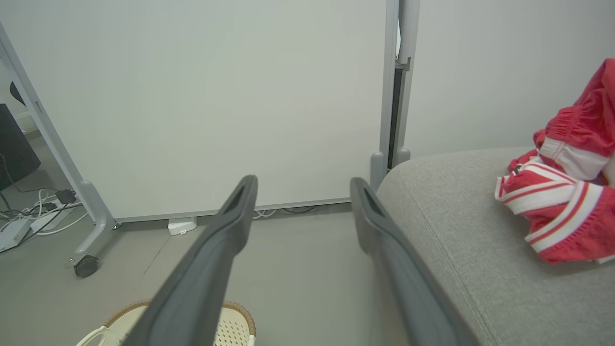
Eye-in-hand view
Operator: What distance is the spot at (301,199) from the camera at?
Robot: 79.6 cm
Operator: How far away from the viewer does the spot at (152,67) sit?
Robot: 58.5 cm
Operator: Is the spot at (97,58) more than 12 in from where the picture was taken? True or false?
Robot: True
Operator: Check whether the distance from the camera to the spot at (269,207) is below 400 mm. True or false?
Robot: False
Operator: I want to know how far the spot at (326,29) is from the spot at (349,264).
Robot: 61.4 cm
